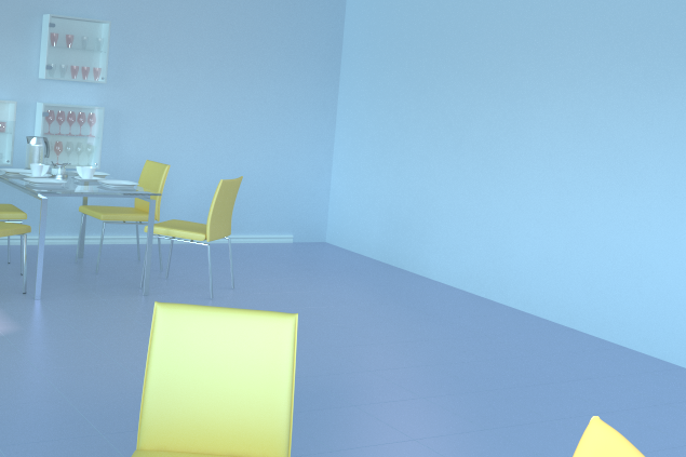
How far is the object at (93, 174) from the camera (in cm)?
619.0
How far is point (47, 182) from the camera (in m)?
5.517
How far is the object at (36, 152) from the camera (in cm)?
621.8
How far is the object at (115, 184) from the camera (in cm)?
576.3
